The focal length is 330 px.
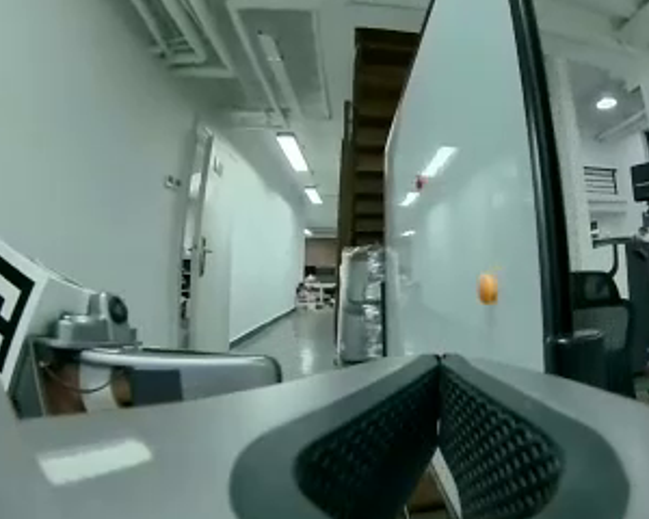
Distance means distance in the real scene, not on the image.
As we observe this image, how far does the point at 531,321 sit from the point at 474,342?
13.5 cm

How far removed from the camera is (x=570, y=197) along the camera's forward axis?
5.241 ft

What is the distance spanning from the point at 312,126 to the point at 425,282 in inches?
127.58

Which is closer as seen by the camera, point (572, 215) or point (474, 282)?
point (474, 282)

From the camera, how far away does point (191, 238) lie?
2967mm

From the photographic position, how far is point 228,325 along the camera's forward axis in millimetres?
3853

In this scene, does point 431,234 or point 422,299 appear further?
point 422,299

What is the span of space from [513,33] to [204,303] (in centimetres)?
329.3

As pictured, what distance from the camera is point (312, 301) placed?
209.36 inches

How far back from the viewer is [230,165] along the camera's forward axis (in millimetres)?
3498

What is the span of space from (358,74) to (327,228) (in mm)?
2814

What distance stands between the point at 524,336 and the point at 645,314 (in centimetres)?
260.2

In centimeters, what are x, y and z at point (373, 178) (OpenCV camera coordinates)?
(44.0, -76.7, 304.1)

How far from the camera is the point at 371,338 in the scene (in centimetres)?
254.6

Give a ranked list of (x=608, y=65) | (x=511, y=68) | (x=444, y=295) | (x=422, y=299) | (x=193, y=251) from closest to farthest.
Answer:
1. (x=511, y=68)
2. (x=444, y=295)
3. (x=422, y=299)
4. (x=608, y=65)
5. (x=193, y=251)

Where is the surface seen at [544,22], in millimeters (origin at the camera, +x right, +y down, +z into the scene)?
(1263, -1462, 1347)

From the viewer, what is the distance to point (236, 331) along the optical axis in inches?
164.98

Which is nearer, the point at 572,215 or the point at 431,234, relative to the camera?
the point at 431,234

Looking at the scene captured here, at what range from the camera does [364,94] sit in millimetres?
2279

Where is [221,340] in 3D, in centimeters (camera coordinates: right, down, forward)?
(-110.2, 86.0, 365.9)

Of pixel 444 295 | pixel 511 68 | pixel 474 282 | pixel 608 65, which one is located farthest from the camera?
pixel 608 65

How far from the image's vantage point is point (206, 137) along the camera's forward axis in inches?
115.27

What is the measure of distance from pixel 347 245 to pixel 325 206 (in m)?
1.481
